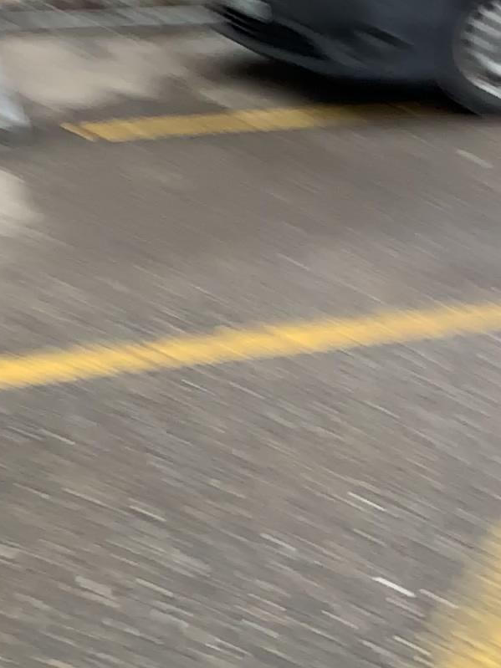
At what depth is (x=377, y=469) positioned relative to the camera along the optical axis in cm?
281

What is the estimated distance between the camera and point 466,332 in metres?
3.34

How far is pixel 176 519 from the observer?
2.64 m

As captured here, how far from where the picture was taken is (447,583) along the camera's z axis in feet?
8.06

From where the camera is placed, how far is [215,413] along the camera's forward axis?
3.02m

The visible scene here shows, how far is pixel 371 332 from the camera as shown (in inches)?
131

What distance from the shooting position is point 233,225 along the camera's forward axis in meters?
4.28
